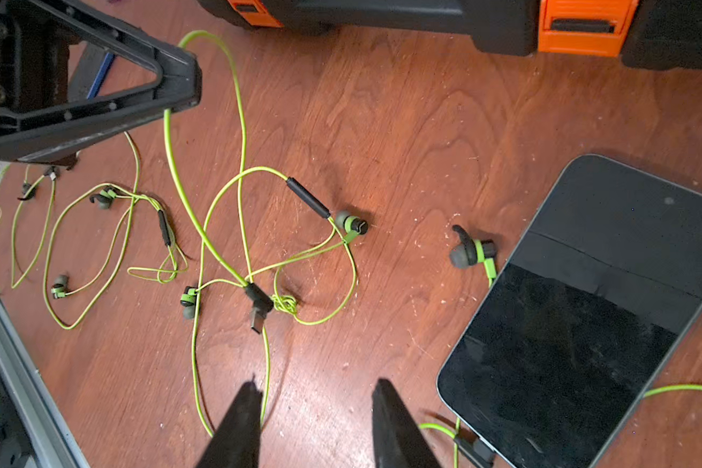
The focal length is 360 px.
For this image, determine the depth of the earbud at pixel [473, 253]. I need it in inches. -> 8 inches.
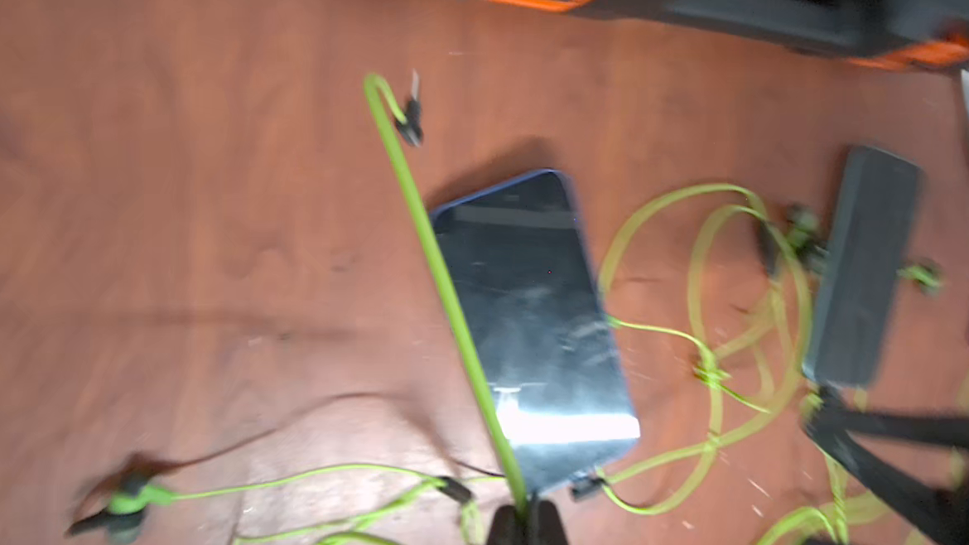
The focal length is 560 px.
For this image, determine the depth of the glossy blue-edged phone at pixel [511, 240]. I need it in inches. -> 10 inches.
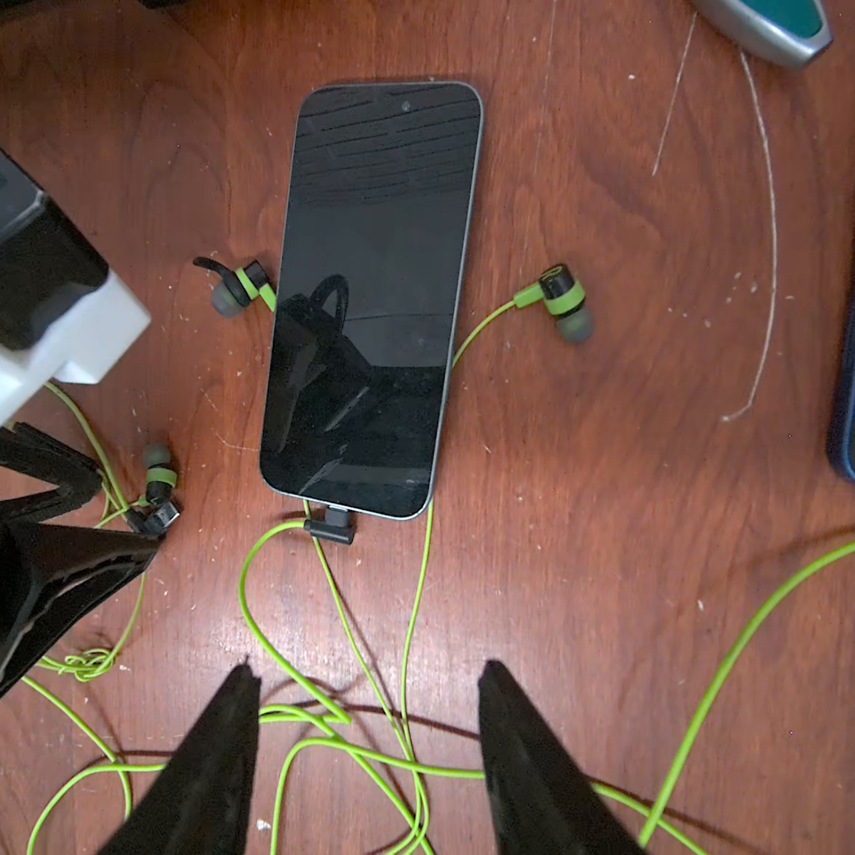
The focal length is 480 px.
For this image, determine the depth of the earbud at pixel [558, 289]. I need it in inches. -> 6 inches.
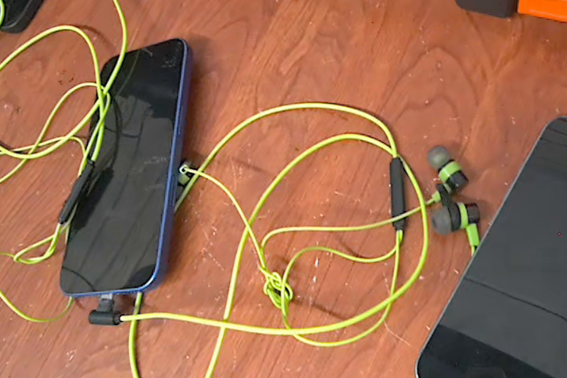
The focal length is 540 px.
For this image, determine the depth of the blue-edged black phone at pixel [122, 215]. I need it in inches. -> 12 inches.
